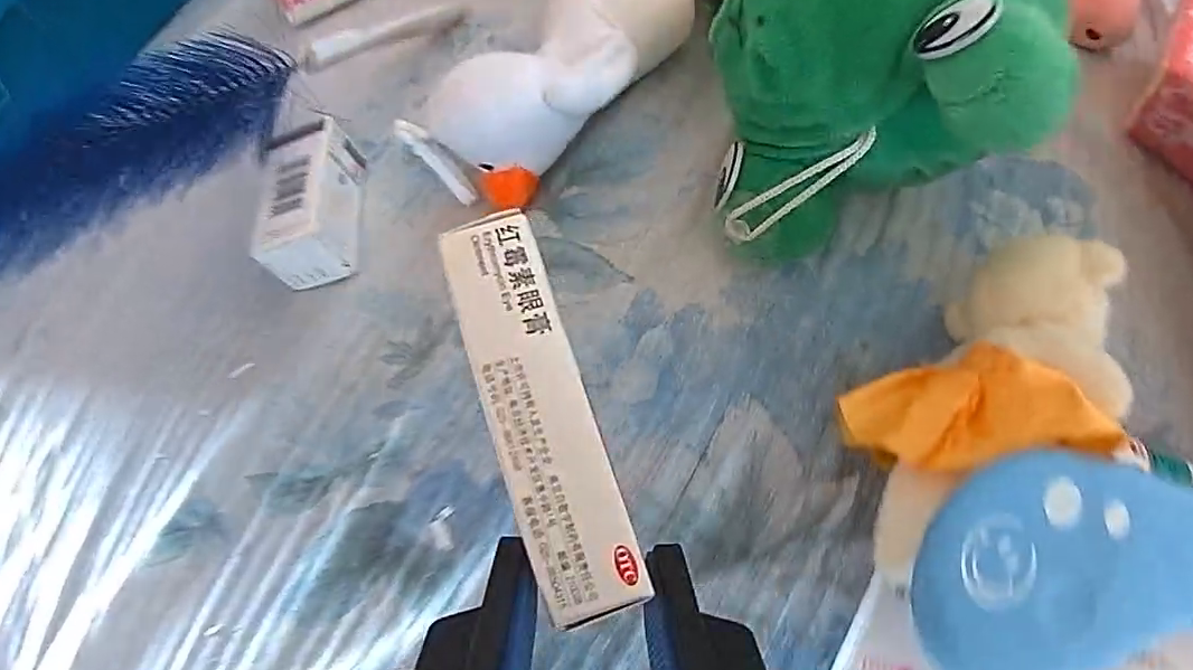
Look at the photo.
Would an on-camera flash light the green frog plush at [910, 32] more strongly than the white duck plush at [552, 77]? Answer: yes
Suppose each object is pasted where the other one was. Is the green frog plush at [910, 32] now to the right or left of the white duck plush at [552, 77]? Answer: left
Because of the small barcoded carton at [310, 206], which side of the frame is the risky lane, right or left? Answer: left
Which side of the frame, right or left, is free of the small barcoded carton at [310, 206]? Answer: right
